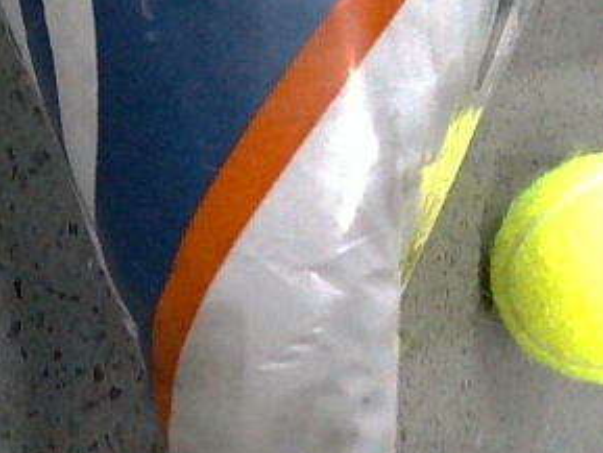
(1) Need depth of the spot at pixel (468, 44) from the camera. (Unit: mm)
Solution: I'd say 67 millimeters.
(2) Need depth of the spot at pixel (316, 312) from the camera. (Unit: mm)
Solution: I'd say 59 millimeters.
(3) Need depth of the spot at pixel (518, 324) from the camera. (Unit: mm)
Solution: I'd say 250 millimeters.
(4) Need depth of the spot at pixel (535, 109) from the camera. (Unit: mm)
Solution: I'd say 292 millimeters.
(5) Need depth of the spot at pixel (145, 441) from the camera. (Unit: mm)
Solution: I'd say 139 millimeters.
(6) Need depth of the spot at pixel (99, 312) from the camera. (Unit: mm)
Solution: I'd say 130 millimeters.
